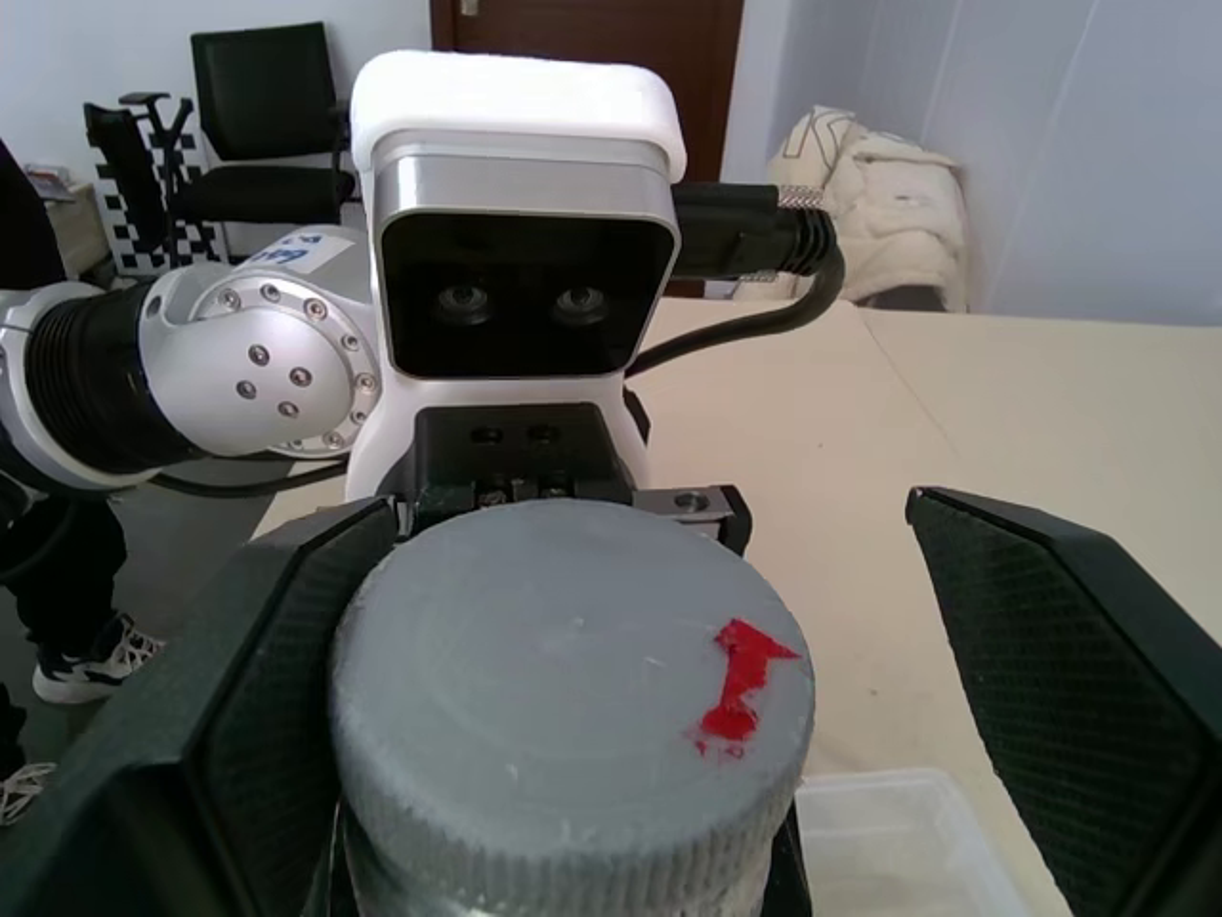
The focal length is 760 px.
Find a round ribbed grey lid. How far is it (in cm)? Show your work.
Location: (573, 707)
Opposite edges: (331, 708), (814, 708)
Apparent size = 814 - 331 = 483 px
True size ≈ 4.3 cm
Distance = focal length × true size / apparent size = 760 × 4.3 / 483 = 6.8 cm
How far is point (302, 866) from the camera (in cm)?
6.8
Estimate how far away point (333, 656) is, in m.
0.073
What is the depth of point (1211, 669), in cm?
6.0
